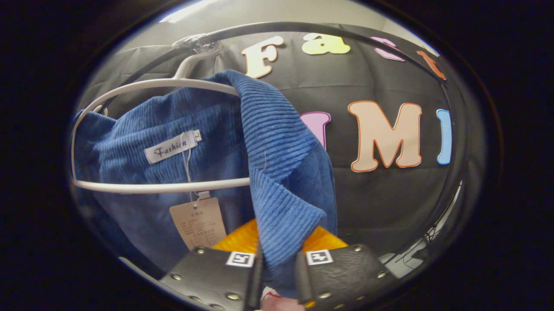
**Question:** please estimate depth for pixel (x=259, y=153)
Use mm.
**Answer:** approx. 94 mm

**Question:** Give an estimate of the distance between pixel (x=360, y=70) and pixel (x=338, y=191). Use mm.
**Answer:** approx. 595 mm

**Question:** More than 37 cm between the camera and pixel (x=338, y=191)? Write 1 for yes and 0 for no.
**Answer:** 1

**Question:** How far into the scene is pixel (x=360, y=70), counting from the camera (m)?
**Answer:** approx. 0.377 m

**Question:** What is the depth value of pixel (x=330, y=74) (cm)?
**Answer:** approx. 43.9 cm

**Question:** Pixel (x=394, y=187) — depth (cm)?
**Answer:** approx. 41.5 cm

